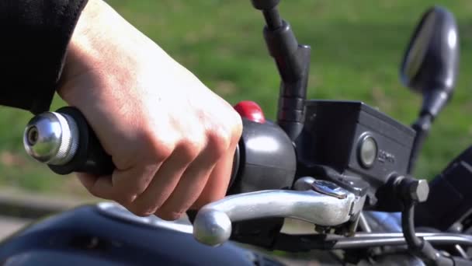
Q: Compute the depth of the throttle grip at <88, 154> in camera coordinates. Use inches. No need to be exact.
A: 26in
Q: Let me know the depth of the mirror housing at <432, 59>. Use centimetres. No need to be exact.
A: 113cm
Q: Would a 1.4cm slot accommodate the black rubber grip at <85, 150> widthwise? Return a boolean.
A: false
